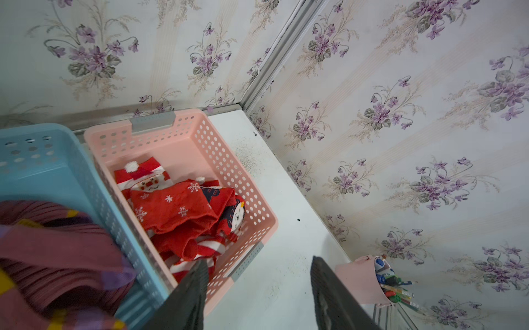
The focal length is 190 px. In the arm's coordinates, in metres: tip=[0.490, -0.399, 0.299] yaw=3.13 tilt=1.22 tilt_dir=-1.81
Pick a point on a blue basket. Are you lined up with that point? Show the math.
Blue basket: pixel (46, 166)
Spot straight below the gripper: (161, 305)
Offset right in the picture ≈ -0.211 m
Offset up in the picture ≈ 0.151 m
Picture right, in the arm's axes = (cos(yaw), sin(yaw)) = (cos(3.13), sin(3.13)) = (-1.000, 0.012)
Picture up, in the arm's axes = (-sin(yaw), cos(yaw)) = (-0.012, -1.000)
Move = offset right · picture right + offset up · picture up = -0.211 · (-1.000, 0.012) + 0.151 · (-0.012, -1.000) = (0.209, -0.154) m
Target = tip + move = (0.490, -0.399) + (0.209, -0.154) = (0.699, -0.553) m
Distance to move = √(0.209² + (-0.154)²) = 0.260 m
Lined up (within 0.02 m)? 0.260 ≥ 0.02, so no
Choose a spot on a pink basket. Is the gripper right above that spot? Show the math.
Pink basket: pixel (179, 138)
Spot straight below the gripper: (161, 305)
Offset right in the picture ≈ -0.056 m, after correcting for the viewing angle (in raw pixels, the point is right of the landing spot)
Offset up in the picture ≈ 0.295 m
Picture right, in the arm's axes = (cos(yaw), sin(yaw)) = (cos(3.13), sin(3.13)) = (-1.000, 0.012)
Picture up, in the arm's axes = (-sin(yaw), cos(yaw)) = (-0.012, -1.000)
Move = offset right · picture right + offset up · picture up = -0.056 · (-1.000, 0.012) + 0.295 · (-0.012, -1.000) = (0.052, -0.296) m
Target = tip + move = (0.490, -0.399) + (0.052, -0.296) = (0.542, -0.695) m
Distance to move = √(0.052² + (-0.296)²) = 0.301 m
Lined up (within 0.02 m)? 0.301 ≥ 0.02, so no
